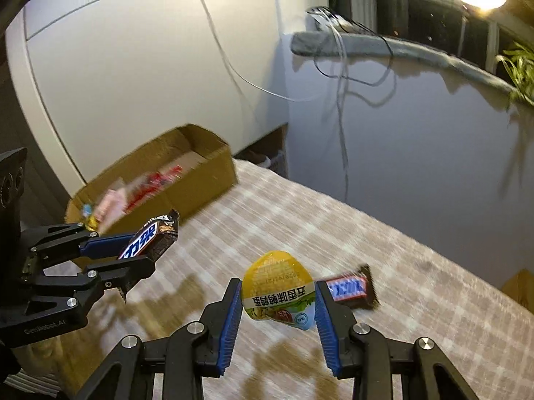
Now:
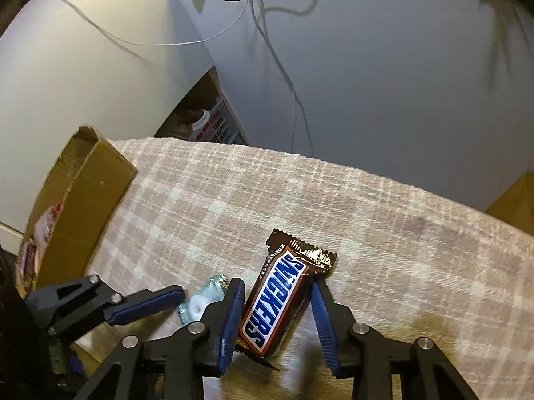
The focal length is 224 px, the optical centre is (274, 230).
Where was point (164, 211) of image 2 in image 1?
[264, 218]
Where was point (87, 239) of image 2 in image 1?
[178, 212]
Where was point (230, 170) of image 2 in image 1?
[320, 208]
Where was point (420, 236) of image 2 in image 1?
[427, 273]
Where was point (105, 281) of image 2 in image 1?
[187, 250]
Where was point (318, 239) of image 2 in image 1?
[370, 260]
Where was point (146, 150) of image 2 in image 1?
[247, 171]
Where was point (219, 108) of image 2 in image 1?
[278, 160]
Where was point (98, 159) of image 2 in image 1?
[220, 159]
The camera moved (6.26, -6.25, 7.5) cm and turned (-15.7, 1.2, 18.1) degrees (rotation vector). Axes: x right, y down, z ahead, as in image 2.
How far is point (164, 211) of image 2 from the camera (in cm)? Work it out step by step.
Match in image 1: (264, 218)
Lens distortion: too large to triangulate
Depth: about 17.8 cm
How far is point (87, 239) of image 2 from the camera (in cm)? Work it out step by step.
Match in image 1: (178, 212)
Lens distortion: too large to triangulate
Depth: about 17.9 cm
